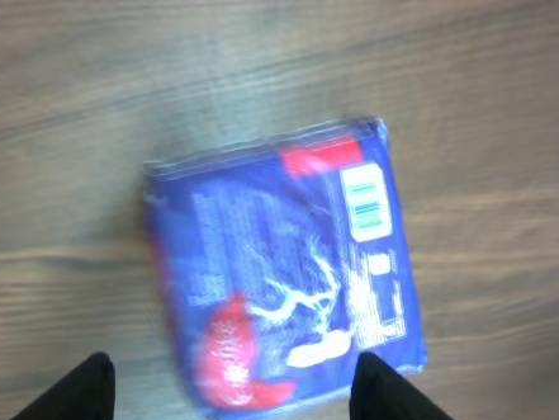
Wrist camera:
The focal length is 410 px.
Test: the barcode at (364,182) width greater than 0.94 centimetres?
yes
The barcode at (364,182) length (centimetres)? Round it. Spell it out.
four centimetres
